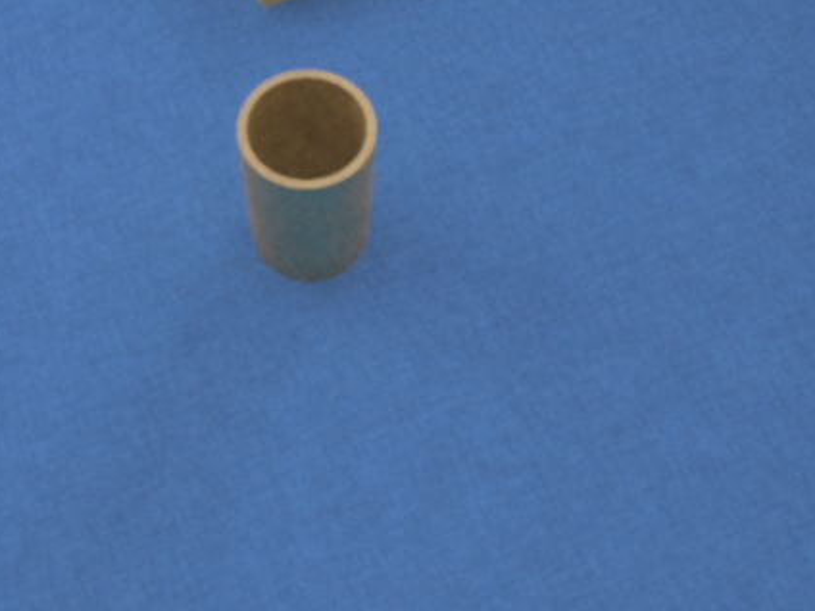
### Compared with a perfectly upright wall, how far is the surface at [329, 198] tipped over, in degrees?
~0 degrees

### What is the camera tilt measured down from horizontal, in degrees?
~66 degrees

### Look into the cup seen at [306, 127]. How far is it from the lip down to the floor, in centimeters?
~6.8cm

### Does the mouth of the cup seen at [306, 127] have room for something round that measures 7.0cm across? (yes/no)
no

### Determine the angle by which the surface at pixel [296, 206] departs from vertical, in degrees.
~0 degrees

